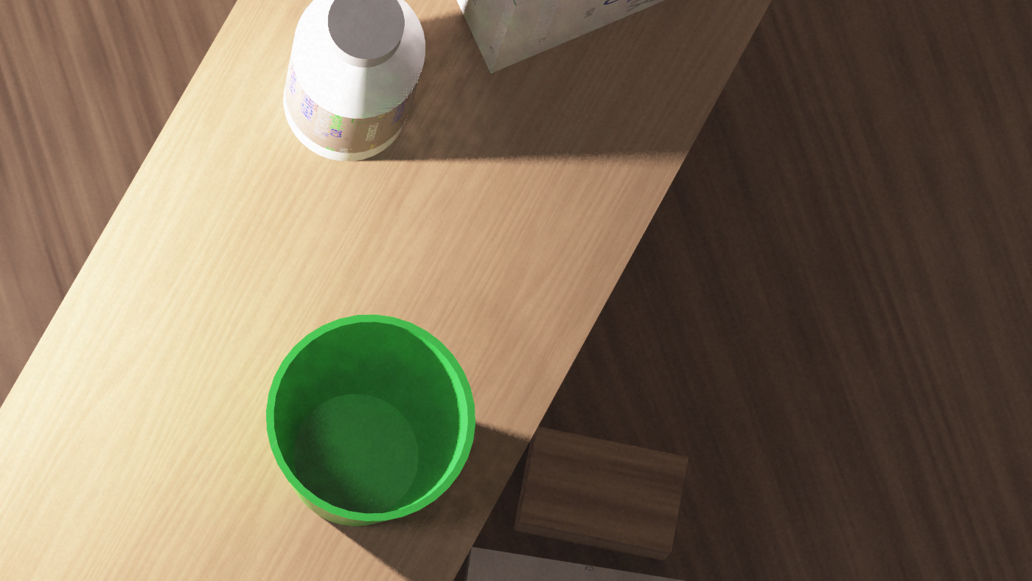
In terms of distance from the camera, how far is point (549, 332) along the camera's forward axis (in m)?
1.82

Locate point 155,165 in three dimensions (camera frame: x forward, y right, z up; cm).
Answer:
(182.0, -14.8, 5.2)

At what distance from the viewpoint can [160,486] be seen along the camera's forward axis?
1.79 metres

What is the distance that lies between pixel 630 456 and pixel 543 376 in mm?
433

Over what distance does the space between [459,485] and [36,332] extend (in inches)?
20.12

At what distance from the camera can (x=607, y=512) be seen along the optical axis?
2.24 meters

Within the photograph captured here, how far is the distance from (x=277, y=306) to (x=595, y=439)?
0.46 meters

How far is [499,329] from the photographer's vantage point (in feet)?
5.97

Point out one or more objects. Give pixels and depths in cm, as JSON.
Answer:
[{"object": "bottle", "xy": [353, 76], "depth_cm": 172.8}]

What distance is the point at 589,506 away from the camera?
2.24m

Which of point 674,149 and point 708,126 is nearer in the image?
point 674,149

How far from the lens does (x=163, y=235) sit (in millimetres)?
1814

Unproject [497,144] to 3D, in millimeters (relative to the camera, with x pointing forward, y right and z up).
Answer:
(1836, -8, 61)

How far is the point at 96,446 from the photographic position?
1.79 m

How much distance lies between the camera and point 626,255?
72.11 inches

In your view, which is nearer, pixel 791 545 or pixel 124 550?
pixel 124 550

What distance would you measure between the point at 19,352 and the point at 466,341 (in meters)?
0.50
